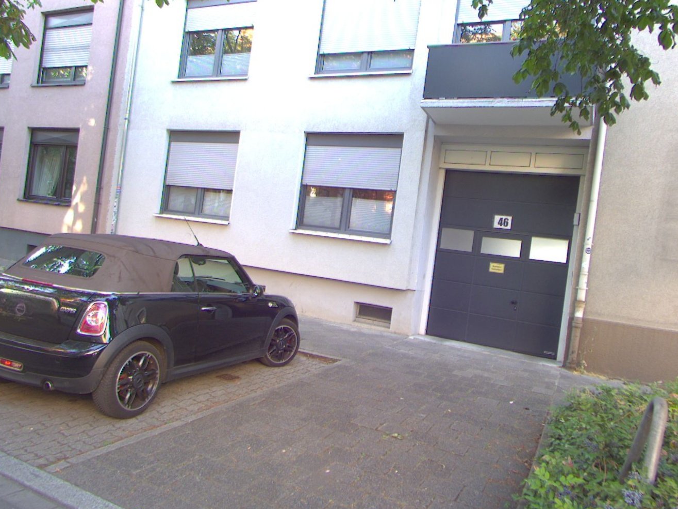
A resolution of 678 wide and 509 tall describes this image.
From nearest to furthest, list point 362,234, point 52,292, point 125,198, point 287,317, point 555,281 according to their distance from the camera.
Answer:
point 52,292 → point 287,317 → point 555,281 → point 362,234 → point 125,198

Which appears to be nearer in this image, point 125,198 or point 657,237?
point 657,237

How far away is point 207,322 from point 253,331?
908 millimetres

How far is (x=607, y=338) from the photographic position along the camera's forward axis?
7.53m

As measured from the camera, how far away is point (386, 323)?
30.9 feet

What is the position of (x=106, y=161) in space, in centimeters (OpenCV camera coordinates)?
(-562, -216, 1270)

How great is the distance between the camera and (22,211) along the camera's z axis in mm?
14140

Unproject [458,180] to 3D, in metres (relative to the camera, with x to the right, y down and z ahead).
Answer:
(2.25, -1.32, 9.42)

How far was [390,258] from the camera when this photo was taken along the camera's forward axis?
917cm

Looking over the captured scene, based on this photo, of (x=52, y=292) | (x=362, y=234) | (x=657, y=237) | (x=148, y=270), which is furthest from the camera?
(x=362, y=234)

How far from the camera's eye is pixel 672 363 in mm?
7095

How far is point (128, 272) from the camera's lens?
437cm

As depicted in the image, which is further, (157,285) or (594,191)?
(594,191)

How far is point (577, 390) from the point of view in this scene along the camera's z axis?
652 cm

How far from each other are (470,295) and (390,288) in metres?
1.48

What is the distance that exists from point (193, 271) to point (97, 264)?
933mm

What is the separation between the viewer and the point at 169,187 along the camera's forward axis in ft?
39.4

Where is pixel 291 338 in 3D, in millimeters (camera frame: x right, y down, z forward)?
(-607, 1043, 6576)

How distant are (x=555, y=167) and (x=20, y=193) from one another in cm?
1360

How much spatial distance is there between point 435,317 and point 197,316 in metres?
5.53

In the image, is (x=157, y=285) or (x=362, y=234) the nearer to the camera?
(x=157, y=285)

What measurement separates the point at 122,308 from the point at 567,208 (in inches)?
286

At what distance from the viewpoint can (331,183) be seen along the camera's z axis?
9950mm
